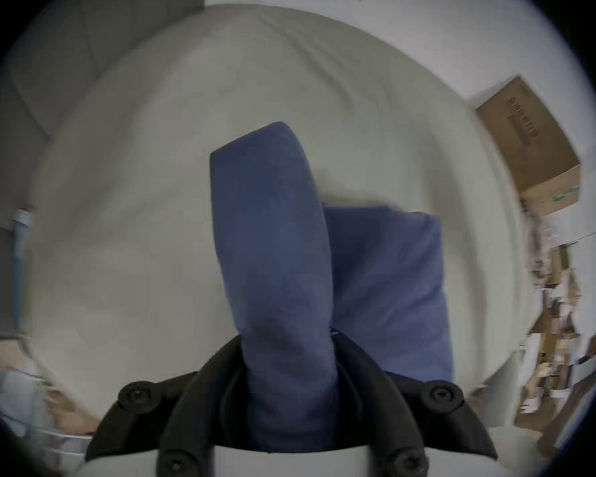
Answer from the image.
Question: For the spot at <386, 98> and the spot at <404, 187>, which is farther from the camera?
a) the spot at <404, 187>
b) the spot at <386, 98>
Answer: b

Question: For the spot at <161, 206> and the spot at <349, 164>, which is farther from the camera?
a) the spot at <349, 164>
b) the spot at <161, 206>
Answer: a

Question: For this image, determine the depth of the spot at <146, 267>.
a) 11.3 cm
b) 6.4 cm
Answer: a

